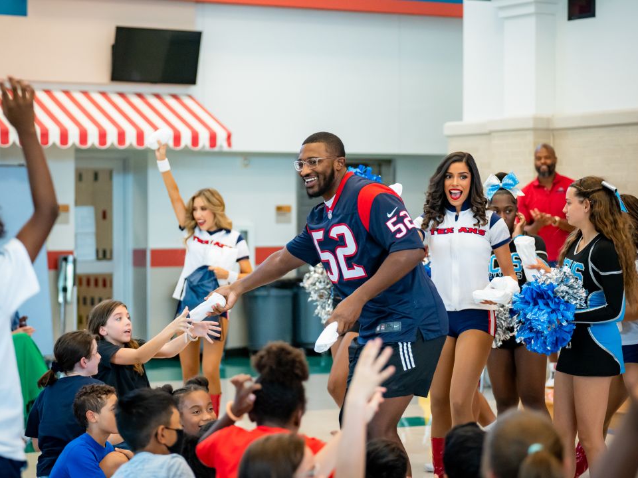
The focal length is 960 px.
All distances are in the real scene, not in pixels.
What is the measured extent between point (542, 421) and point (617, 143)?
310 inches

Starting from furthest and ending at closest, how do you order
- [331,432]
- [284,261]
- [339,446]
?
[331,432], [284,261], [339,446]

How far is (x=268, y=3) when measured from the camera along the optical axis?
39.6 feet

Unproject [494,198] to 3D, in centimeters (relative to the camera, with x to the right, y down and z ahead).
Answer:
(120, -27, 654)

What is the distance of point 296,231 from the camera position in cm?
1279

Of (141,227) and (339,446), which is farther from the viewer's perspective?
(141,227)

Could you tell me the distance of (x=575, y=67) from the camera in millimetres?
10517

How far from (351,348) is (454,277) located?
121cm

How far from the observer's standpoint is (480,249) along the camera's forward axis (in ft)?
18.4

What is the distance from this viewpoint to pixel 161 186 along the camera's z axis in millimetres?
11862

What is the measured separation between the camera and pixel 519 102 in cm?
1060

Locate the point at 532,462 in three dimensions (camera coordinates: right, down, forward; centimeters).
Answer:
(57, 60, 258)

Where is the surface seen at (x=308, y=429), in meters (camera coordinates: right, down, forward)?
(-0.08, 1.49, 7.44)

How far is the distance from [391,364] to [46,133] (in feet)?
22.7

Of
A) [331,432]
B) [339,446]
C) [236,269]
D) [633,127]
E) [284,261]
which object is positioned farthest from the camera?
[633,127]

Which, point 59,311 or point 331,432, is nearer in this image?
point 331,432

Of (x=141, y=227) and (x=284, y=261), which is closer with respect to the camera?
(x=284, y=261)

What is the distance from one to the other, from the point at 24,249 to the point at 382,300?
1.96 meters

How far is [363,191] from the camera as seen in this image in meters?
4.36

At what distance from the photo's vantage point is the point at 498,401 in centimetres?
596

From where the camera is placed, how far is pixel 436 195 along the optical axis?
5675mm

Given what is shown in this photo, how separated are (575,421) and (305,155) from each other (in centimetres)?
206

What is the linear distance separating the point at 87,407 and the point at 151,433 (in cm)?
81
